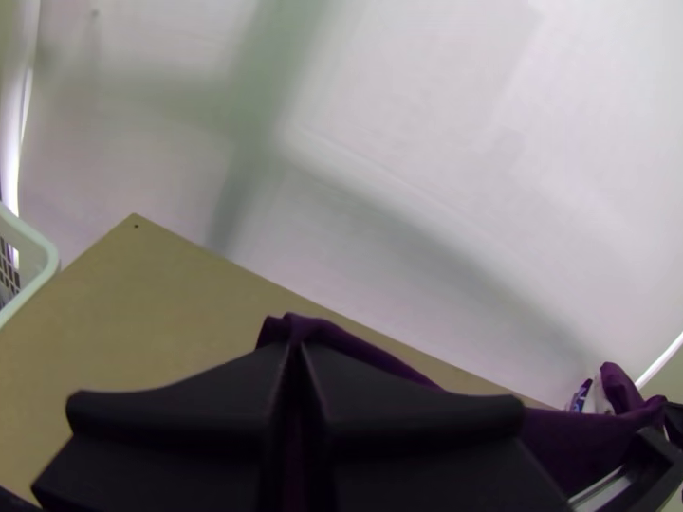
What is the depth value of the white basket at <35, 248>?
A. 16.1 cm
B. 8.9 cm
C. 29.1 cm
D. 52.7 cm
C

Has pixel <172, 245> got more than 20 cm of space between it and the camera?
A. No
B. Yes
B

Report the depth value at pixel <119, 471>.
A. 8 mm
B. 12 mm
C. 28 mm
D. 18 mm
C

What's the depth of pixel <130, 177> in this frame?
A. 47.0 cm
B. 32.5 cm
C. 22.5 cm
A

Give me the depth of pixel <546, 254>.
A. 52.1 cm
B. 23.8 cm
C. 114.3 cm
A

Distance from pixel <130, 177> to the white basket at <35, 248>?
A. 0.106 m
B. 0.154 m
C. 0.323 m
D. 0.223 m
D

